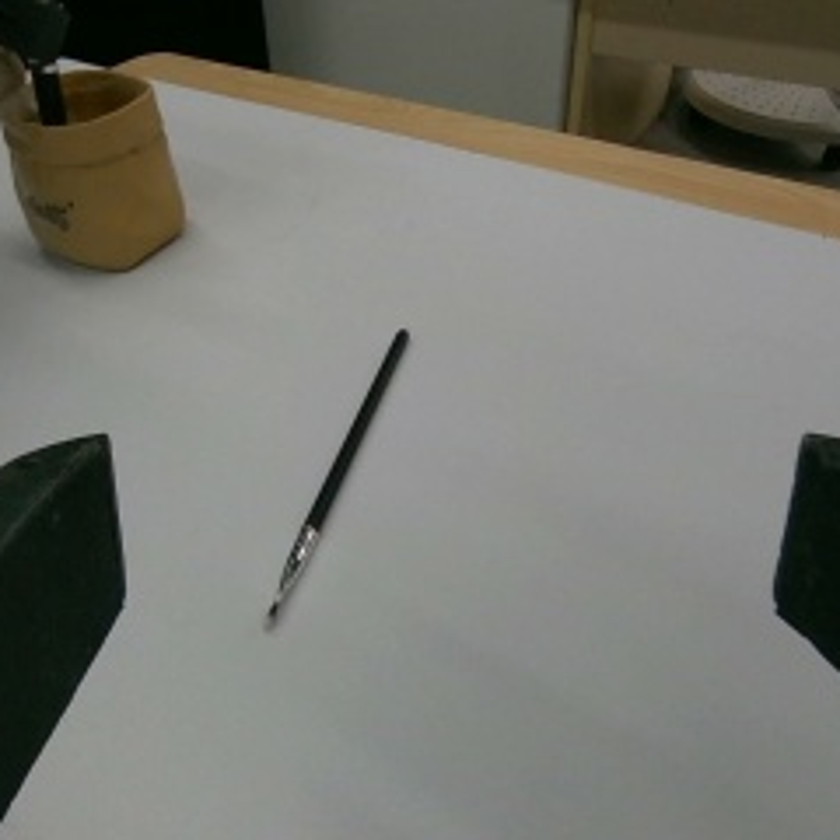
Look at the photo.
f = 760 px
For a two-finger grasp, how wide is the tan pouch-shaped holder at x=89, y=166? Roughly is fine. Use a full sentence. The real-world width of the tan pouch-shaped holder at x=89, y=166 is close to 77 mm.
